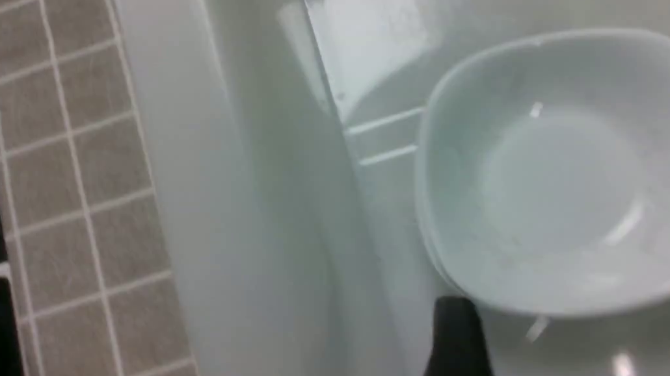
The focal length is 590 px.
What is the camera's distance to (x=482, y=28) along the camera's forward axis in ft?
1.00

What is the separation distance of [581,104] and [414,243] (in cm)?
10.9

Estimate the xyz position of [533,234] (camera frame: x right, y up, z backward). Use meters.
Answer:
(0.097, -0.023, -0.282)

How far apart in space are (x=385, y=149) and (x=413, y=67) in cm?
4.6

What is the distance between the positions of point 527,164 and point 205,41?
0.567 ft

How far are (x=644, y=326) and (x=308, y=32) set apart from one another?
0.23 m

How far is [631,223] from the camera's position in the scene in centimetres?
27.3

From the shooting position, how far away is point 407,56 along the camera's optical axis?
1.024 ft

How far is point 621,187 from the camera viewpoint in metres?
0.28

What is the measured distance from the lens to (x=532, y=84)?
0.29m

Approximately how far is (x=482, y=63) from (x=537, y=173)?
61 mm

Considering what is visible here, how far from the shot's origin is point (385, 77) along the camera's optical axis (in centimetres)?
31.3

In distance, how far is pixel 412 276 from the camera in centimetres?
29.1

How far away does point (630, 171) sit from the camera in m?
0.28

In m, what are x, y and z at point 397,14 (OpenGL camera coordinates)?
(0.034, 0.094, -0.317)

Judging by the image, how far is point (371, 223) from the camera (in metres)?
0.30

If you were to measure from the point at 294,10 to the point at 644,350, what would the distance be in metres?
0.25

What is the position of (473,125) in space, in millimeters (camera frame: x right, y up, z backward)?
(69, 31, -288)
